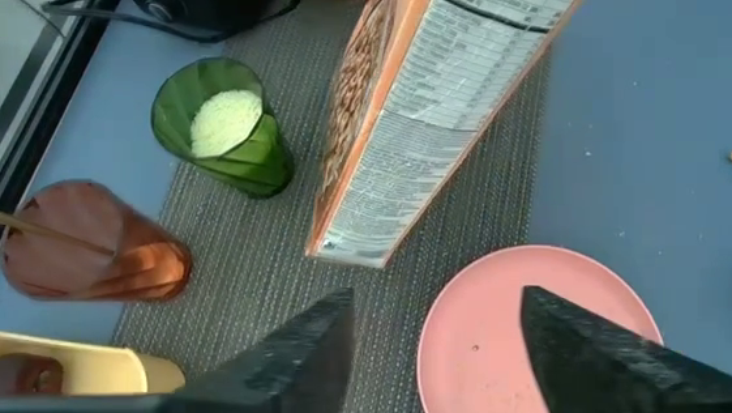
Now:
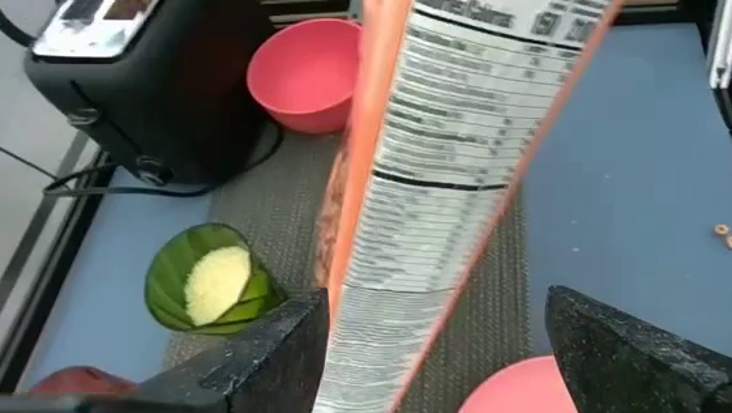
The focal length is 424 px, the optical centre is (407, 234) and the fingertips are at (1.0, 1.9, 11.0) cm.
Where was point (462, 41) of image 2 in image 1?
out of view
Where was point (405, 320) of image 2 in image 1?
[427, 156]
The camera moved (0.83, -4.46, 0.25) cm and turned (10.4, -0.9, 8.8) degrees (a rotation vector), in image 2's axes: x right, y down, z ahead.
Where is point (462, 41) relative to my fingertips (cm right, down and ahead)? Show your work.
Same point in image 1: out of view, so can't triangulate
Depth ≈ 10.5 cm
Right of the camera = (x − centre x) × depth / focal length = (462 − 407) × 10.5 / 424 = 1.4 cm
Down from the camera = (y − centre y) × depth / focal length = (41 − 234) × 10.5 / 424 = -4.8 cm
From the fingertips = (right, down, depth) − fingertips = (1.4, -4.8, 10.5) − (1.0, 1.9, 11.0) = (0.4, -6.7, -0.5) cm
Between the fingers? no
